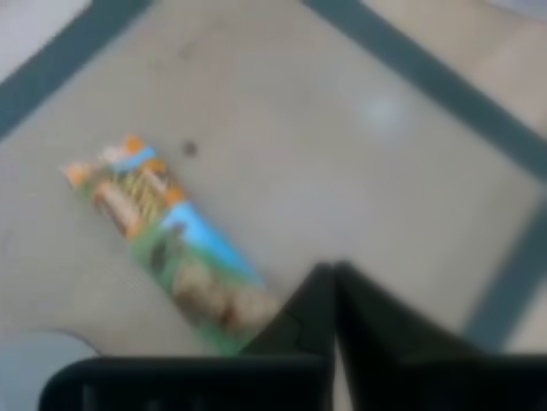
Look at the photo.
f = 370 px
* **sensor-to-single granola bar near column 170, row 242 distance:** 17.0 cm
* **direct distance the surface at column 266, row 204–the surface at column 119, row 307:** 8.8 cm
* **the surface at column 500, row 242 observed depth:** 19.5 cm
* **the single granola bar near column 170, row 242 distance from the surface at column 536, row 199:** 20.1 cm
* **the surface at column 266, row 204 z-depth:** 19.6 cm
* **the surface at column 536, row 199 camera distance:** 20.1 cm
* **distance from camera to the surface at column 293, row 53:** 21.7 cm
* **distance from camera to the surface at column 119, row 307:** 18.2 cm
